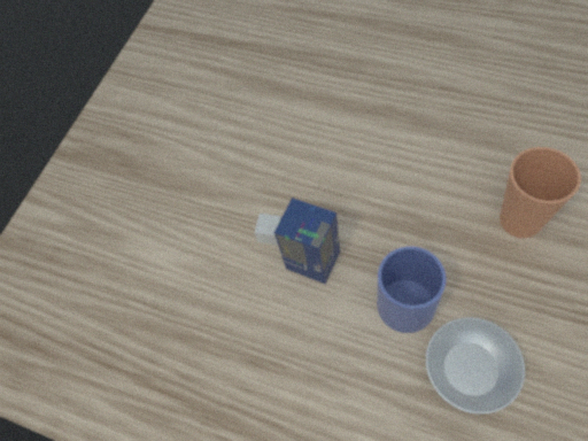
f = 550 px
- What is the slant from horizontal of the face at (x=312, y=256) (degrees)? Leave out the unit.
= 90
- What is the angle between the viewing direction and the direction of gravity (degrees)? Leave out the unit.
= 29
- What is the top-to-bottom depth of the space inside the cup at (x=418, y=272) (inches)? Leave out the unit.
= 3.5
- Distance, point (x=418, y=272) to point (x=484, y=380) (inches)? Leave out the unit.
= 5.4
